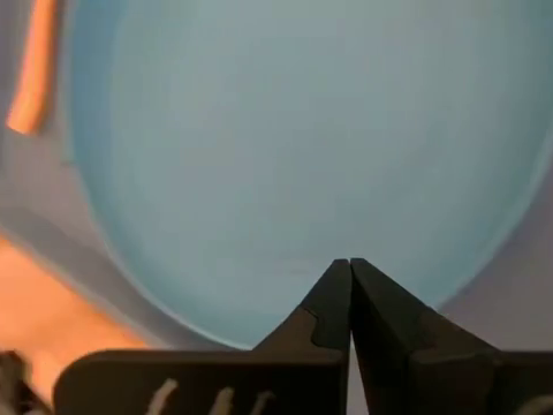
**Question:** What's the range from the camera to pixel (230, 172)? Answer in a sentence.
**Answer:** The camera is separated from pixel (230, 172) by 20.9 cm.

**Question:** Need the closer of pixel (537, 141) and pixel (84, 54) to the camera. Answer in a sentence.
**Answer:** Measured from the camera, the closer of pixel (537, 141) and pixel (84, 54) is pixel (537, 141).

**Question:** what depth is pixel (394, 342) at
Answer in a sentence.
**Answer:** Pixel (394, 342) sits 6.1 cm from the camera.

